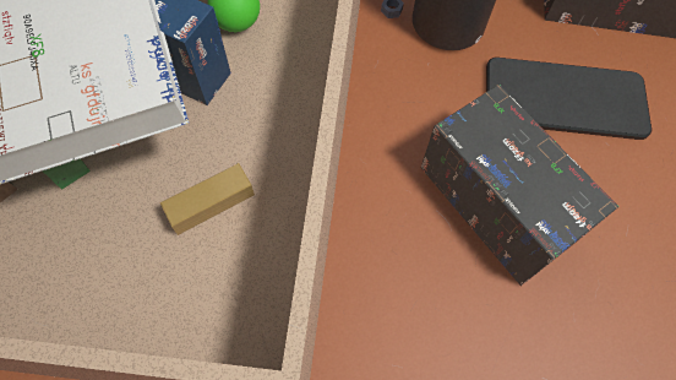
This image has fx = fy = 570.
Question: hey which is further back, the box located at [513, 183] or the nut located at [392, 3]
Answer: the nut

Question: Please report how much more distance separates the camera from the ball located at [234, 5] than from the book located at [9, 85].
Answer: 12.5 cm

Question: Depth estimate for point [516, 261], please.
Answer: 43.6 cm

